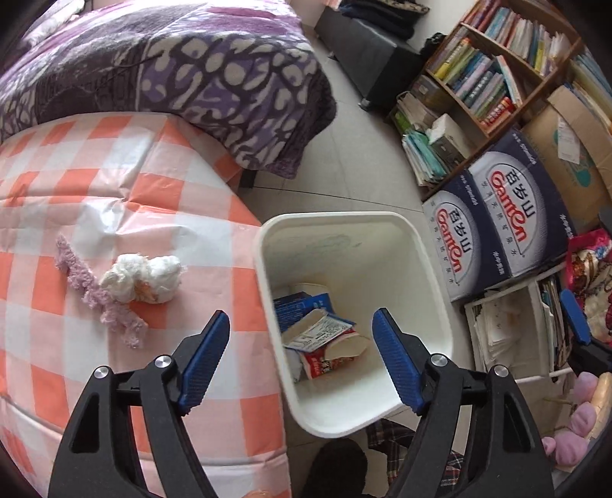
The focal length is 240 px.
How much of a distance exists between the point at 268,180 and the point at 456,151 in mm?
629

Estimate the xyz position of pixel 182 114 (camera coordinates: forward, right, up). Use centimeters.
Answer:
(28.0, -18.1, 21.2)

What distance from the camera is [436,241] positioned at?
27.68 inches

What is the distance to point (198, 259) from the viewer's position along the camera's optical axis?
0.627 feet

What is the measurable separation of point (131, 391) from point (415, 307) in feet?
1.08

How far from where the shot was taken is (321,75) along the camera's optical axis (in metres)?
0.32

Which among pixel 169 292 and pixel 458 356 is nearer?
pixel 169 292

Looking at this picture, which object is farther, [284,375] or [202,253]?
[202,253]

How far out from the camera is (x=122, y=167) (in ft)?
0.64

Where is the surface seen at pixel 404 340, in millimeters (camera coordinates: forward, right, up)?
(84, 41, -35)

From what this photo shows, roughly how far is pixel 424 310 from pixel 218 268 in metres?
0.26

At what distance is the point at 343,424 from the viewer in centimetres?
17.5

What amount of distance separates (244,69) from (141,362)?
37.5cm

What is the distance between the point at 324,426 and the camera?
17.0 centimetres

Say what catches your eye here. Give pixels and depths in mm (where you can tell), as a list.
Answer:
- bookshelf (497, 77)
- crumpled white tissue wad (145, 278): 141 mm
- flattened printed wrapper (318, 331)
- purple fuzzy strip (96, 295)

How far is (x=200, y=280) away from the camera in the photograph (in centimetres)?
18.5

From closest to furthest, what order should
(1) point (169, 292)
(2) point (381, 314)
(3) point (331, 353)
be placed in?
(2) point (381, 314) < (1) point (169, 292) < (3) point (331, 353)

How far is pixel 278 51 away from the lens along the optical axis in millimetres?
257
